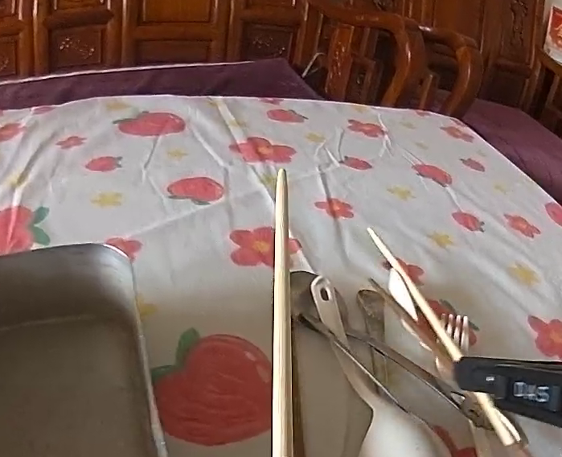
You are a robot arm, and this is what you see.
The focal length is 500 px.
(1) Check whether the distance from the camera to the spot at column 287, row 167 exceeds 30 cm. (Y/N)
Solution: Y
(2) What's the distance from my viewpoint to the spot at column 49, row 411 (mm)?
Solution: Around 225 mm
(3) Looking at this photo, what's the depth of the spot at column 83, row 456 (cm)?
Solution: Around 20.8 cm
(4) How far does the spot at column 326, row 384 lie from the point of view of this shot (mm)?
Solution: Around 271 mm
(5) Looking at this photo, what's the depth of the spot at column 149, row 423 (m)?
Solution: Around 0.228 m
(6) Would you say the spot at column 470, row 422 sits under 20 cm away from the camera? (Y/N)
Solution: N
